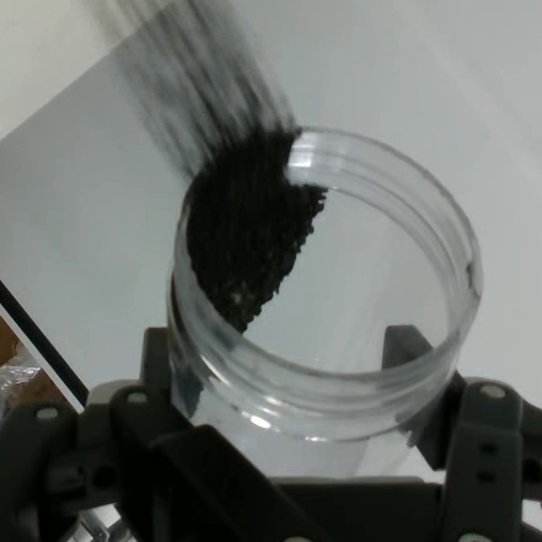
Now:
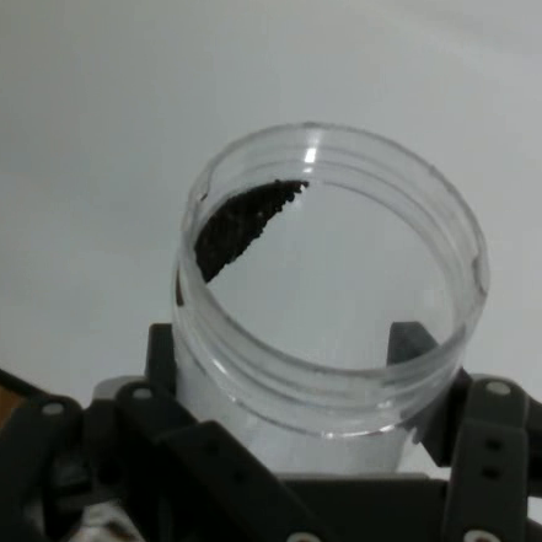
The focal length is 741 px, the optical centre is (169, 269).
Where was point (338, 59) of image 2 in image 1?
[451, 172]
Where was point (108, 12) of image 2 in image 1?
[265, 33]
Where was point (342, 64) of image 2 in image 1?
[452, 178]
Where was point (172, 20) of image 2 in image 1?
[320, 67]
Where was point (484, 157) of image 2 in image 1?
[539, 321]
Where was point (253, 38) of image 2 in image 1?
[384, 118]
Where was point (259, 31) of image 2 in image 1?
[393, 114]
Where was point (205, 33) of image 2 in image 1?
[344, 93]
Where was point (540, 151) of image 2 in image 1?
out of view
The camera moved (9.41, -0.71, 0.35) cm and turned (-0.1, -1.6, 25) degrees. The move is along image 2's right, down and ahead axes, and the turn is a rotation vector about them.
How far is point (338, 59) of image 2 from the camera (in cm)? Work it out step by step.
Same point in image 1: (451, 172)
Lens distortion: small
Without the rotation = (451, 172) rotated by (0.1, 1.6, -25) degrees = (406, 54)
Shift in x = 406 − 338 = 68 px
Pixels from centre = 406 − 169 = 237 px
Depth = (focal length × move right − pixels from centre × move ahead) ÷ shift = (741 × 9.41 − 237 × 0.35) ÷ 68 = (6972.81 − 82.95) ÷ 68 = 6889.86 ÷ 68 = 101.3 cm
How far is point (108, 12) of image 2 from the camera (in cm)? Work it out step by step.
Same point in image 1: (265, 33)
Lens distortion: small
Without the rotation = (265, 33) rotated by (0.1, 1.6, -25) degrees = (176, 8)
Shift in x = 176 − 108 = 68 px
Pixels from centre = 176 − 169 = 7 px
Depth = (focal length × move right − pixels from centre × move ahead) ÷ shift = (741 × 9.41 − 7 × 0.35) ÷ 68 = (6972.81 − 2.45) ÷ 68 = 6970.36 ÷ 68 = 102.5 cm
